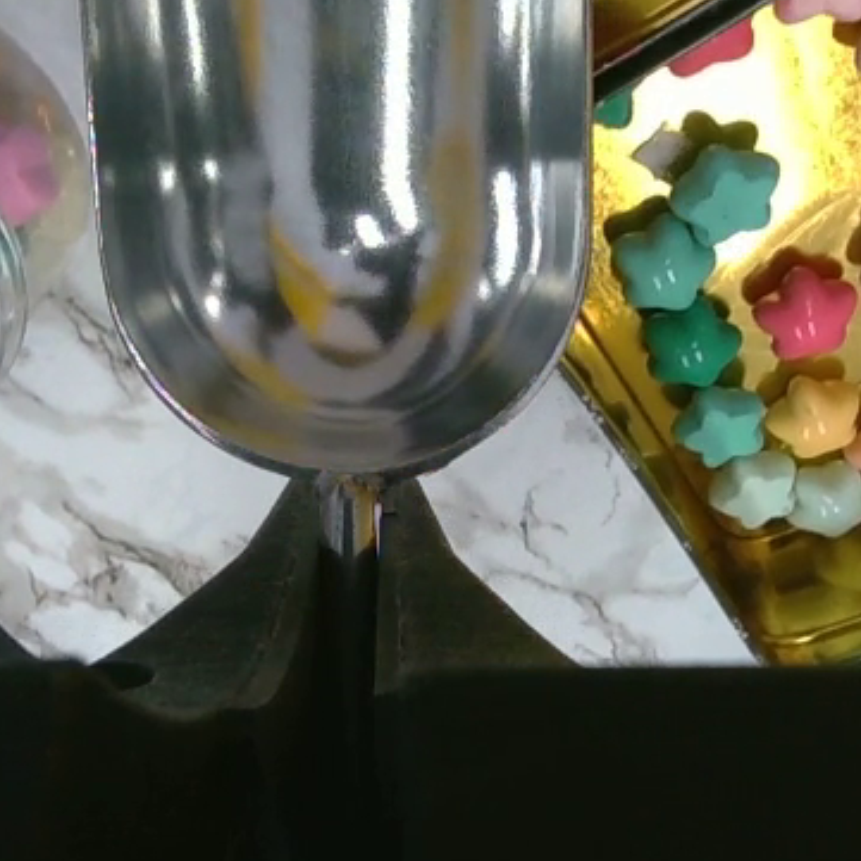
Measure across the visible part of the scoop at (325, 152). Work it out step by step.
True size ≈ 5.9 cm
Edge pixels: (94, 152), (587, 152)
Size in the image = 587 - 94 = 493 px
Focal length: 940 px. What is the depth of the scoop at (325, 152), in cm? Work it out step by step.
Depth = focal length × true size / size in the image = 940 × 5.9 / 493 = 11.2 cm
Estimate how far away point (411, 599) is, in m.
0.091
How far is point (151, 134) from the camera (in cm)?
11.0
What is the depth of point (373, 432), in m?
0.115
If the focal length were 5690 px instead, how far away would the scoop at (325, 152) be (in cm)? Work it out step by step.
Depth = focal length × true size / size in the image = 5690 × 5.9 / 493 = 68.1 cm
